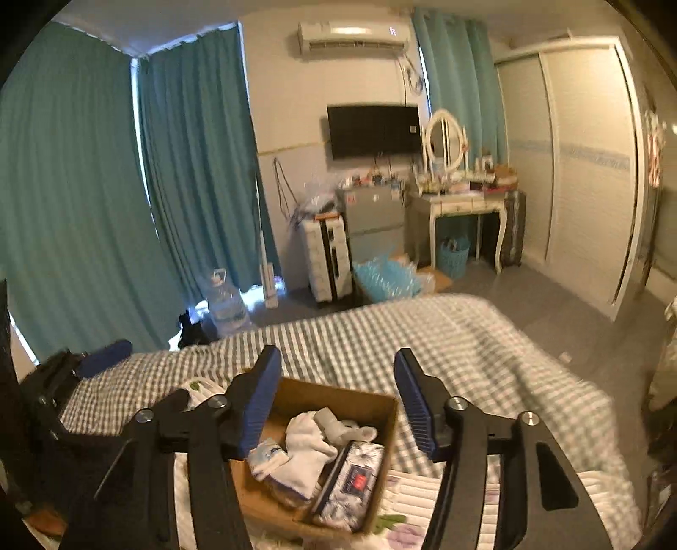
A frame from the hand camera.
Comparing the surface at 135,229 and the blue floral tissue pack at 350,486, the smaller distance from the camera belongs to the blue floral tissue pack at 350,486.
The dressing table at 460,207 appears at a camera distance of 1.7 m.
From the look of it, the open cardboard box at 381,406 is 0.3 m from the camera.
In camera coordinates, the grey checked bedspread at 423,334 has a depth of 0.5 m.
The range from the camera to the suitcase at 326,253 is 1.7 m.
The surface at 402,172 lies at roughly 1.9 m from the camera.
